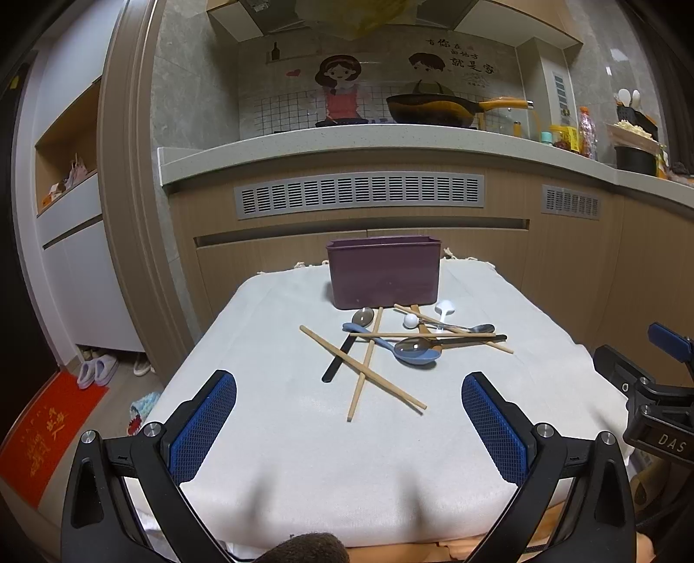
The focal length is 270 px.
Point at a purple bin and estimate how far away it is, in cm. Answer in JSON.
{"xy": [374, 272], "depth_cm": 42.1}
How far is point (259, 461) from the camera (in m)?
0.197
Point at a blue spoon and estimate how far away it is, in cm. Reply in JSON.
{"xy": [410, 356], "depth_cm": 30.9}
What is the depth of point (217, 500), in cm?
15.3
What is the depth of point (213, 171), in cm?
53.2
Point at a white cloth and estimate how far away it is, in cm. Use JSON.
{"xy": [285, 468], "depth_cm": 19.1}
